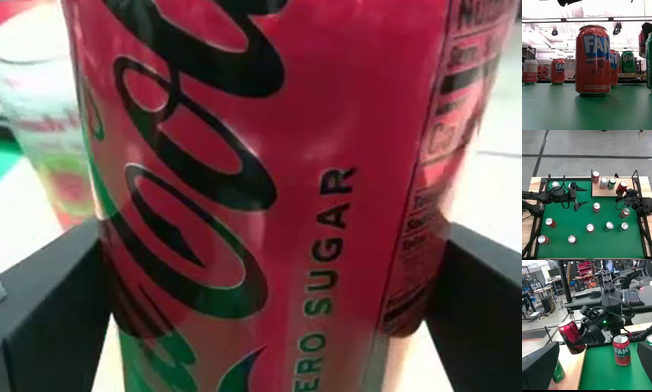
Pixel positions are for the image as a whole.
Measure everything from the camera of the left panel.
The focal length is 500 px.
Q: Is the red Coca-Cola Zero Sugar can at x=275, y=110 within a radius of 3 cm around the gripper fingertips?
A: No
